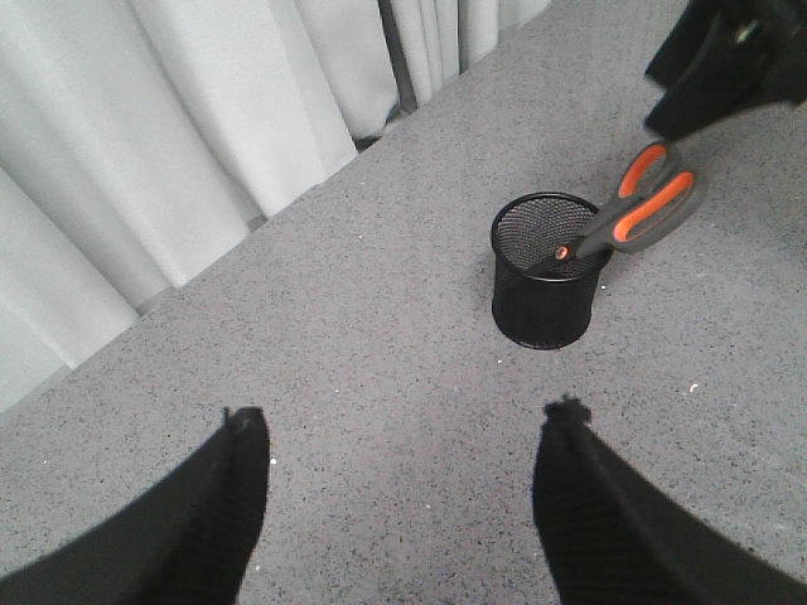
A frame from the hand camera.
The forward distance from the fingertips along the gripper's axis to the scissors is 29.7 centimeters.
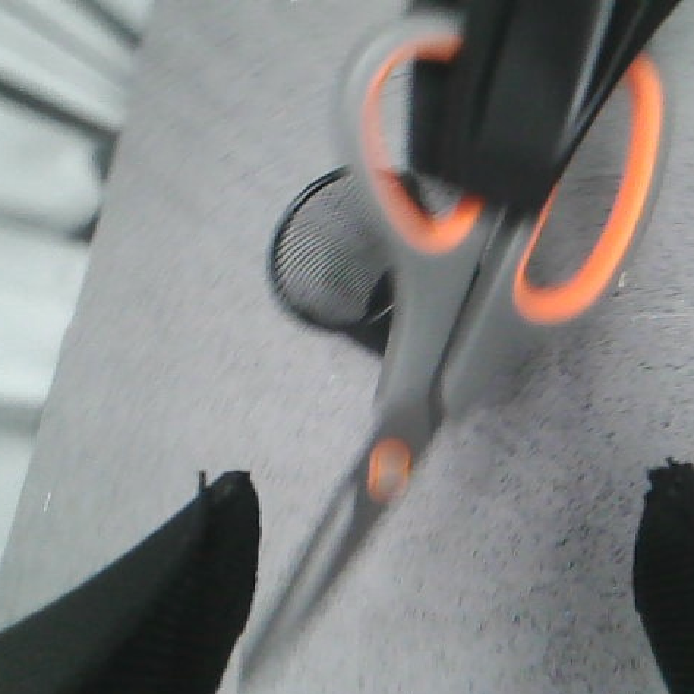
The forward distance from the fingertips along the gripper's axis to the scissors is 6.7 centimeters.
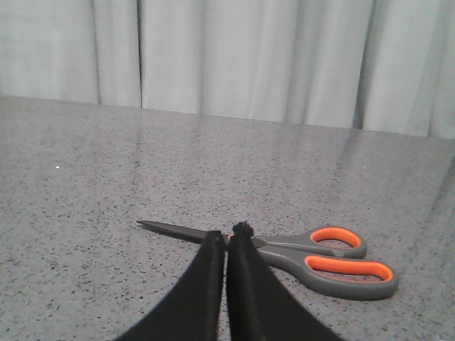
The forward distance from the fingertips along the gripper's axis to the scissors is 12.4 centimeters.
